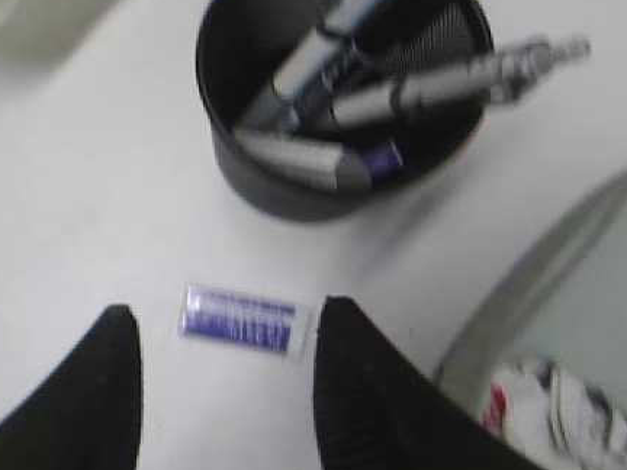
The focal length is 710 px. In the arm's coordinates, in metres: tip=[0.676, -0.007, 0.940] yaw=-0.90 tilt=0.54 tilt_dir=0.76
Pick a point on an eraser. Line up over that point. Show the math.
Eraser: pixel (244, 318)
Spot straight below the gripper: (244, 319)
Error right in the picture ≈ 0.000 m
Error up in the picture ≈ 0.000 m
Picture right, in the arm's axes = (cos(yaw), sin(yaw)) = (cos(-0.90), sin(-0.90)) = (0.622, -0.783)
Picture up, in the arm's axes = (-sin(yaw), cos(yaw)) = (0.783, 0.622)
Move = error right × picture right + error up × picture up = 0.000 × (0.622, -0.783) + 0.000 × (0.783, 0.622) = (0.000, 0.000) m
Goal = tip + move = (0.676, -0.007) + (0.000, 0.000) = (0.676, -0.007) m
Distance to move = √(0.000² + 0.000²) = 0.000 m
Lined up to begin with (within 0.02 m)? 0.000 < 0.02, so yes
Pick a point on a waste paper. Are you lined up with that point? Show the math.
Waste paper: pixel (563, 431)
Spot straight below the gripper: (244, 319)
Error right in the picture ≈ 0.110 m
Error up in the picture ≈ -0.037 m
Picture right, in the arm's axes = (cos(yaw), sin(yaw)) = (cos(-0.90), sin(-0.90)) = (0.622, -0.783)
Picture up, in the arm's axes = (-sin(yaw), cos(yaw)) = (0.783, 0.622)
Move = error right × picture right + error up × picture up = 0.110 × (0.622, -0.783) + (-0.037) × (0.783, 0.622) = (0.039, -0.109) m
Goal = tip + move = (0.676, -0.007) + (0.039, -0.109) = (0.715, -0.116) m
Distance to move = √(0.039² + (-0.109)²) = 0.116 m
Lined up (within 0.02 m)? 0.116 ≥ 0.02, so no
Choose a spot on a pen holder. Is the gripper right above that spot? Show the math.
Pen holder: pixel (346, 76)
Spot straight below the gripper: (244, 319)
Error right in the picture ≈ 0.032 m
Error up in the picture ≈ 0.076 m
Picture right, in the arm's axes = (cos(yaw), sin(yaw)) = (cos(-0.90), sin(-0.90)) = (0.622, -0.783)
Picture up, in the arm's axes = (-sin(yaw), cos(yaw)) = (0.783, 0.622)
Move = error right × picture right + error up × picture up = 0.032 × (0.622, -0.783) + 0.076 × (0.783, 0.622) = (0.079, 0.022) m
Goal = tip + move = (0.676, -0.007) + (0.079, 0.022) = (0.755, 0.015) m
Distance to move = √(0.079² + 0.022²) = 0.082 m
Lined up (within 0.02 m)? 0.082 ≥ 0.02, so no
